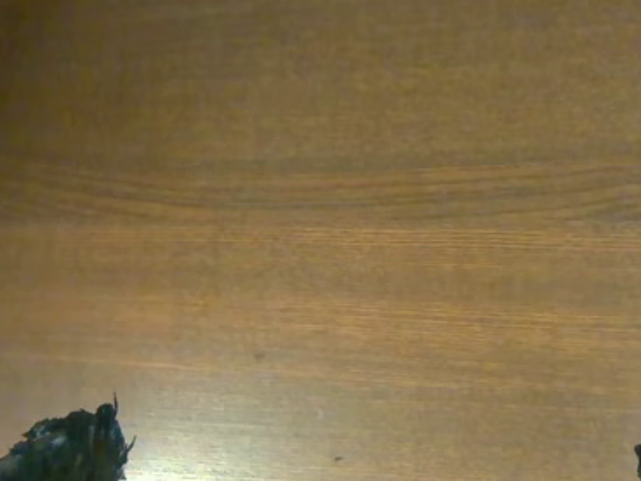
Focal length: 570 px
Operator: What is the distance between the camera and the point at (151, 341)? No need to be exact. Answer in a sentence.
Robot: The point at (151, 341) is at a depth of 402 mm.
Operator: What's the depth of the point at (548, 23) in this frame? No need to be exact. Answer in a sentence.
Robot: Relative to the camera, the point at (548, 23) sits at a depth of 335 mm.
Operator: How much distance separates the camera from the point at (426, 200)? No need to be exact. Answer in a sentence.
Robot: The point at (426, 200) appears at a camera distance of 349 mm.
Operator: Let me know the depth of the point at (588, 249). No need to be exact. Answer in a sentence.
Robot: From the lens, the point at (588, 249) is about 314 mm away.
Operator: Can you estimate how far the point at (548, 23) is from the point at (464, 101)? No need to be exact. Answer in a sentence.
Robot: Going straight from the point at (464, 101) to the point at (548, 23) covers 69 mm.
